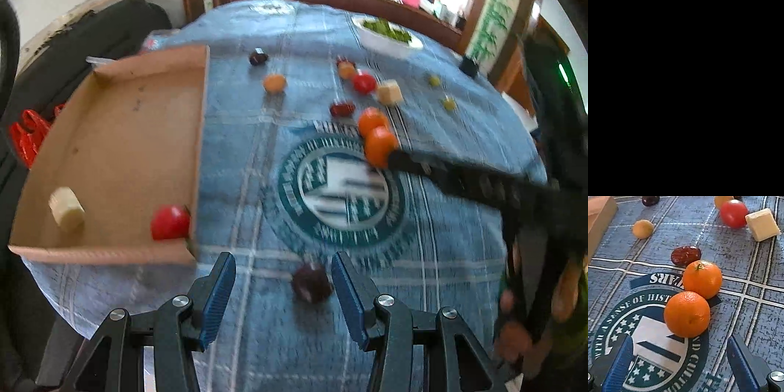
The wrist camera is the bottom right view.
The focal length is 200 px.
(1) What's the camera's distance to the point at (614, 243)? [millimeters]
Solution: ~275 millimeters
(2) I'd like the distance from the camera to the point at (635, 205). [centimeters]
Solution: ~32.2 centimeters
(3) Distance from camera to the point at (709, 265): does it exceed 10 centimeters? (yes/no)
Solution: yes
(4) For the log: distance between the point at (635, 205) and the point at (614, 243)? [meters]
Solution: ~0.096 meters
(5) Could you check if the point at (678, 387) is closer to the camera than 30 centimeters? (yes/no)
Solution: yes
